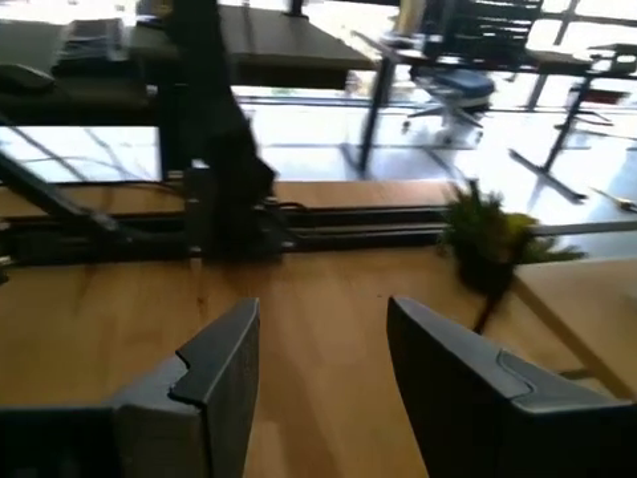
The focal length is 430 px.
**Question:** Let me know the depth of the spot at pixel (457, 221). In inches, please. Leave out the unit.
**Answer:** 20.0

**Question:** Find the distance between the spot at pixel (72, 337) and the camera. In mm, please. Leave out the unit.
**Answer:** 380

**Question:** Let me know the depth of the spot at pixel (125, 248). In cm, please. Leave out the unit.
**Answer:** 47.3

